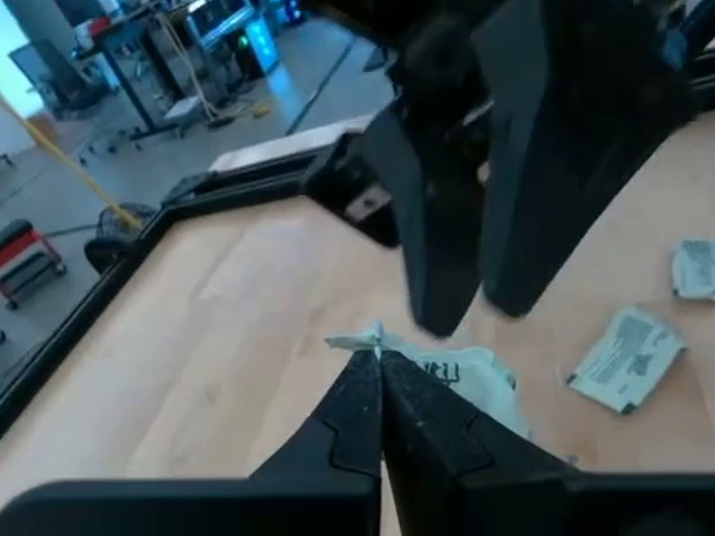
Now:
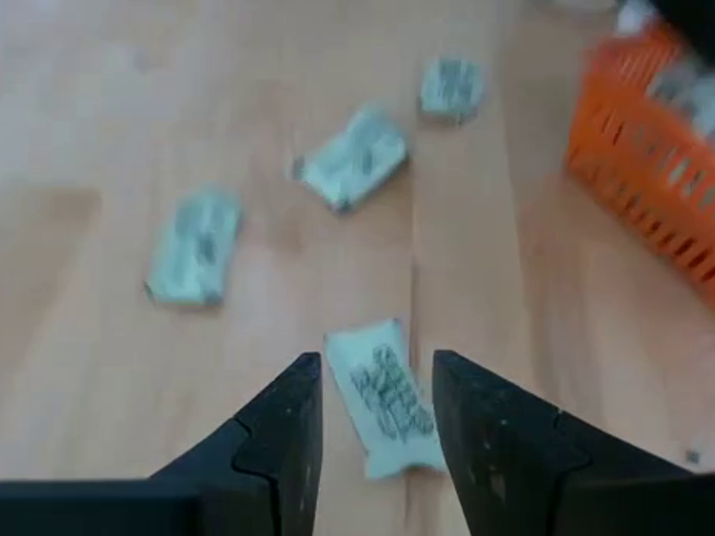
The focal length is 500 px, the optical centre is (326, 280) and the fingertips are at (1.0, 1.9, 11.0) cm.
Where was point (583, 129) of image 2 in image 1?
out of view
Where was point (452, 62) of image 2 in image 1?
[699, 242]
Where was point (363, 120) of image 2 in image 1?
[624, 317]
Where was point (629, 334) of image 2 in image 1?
out of view
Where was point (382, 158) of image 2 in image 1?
[654, 356]
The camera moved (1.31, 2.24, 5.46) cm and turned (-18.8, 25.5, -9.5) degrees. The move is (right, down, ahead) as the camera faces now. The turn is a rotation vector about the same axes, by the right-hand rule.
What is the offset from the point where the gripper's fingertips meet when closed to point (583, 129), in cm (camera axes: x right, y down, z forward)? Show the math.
Match in image 1: out of view, so can't triangulate
Estimated depth ≈ 22.1 cm
Right of the camera = (x − centre x) × depth ÷ focal length = (583 − 326) × 22.1 ÷ 500 = 11.4 cm
Down from the camera = (y − centre y) × depth ÷ focal length = (129 − 280) × 22.1 ÷ 500 = -6.7 cm
From the fingertips = (right, down, depth) − fingertips = (11.4, -6.7, 22.1) − (1.0, 1.9, 11.0) = (10.4, -8.6, 11.1) cm
Between the fingers? no
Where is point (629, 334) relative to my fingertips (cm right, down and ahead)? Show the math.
Match in image 1: out of view, so can't triangulate
Estimated depth ≈ 19.9 cm
Right of the camera = (x − centre x) × depth ÷ focal length = (629 − 326) × 19.9 ÷ 500 = 12.1 cm
Down from the camera = (y − centre y) × depth ÷ focal length = (334 − 280) × 19.9 ÷ 500 = 2.1 cm
From the fingertips = (right, down, depth) − fingertips = (12.1, 2.1, 19.9) − (1.0, 1.9, 11.0) = (11.1, 0.2, 8.9) cm
Between the fingers? no
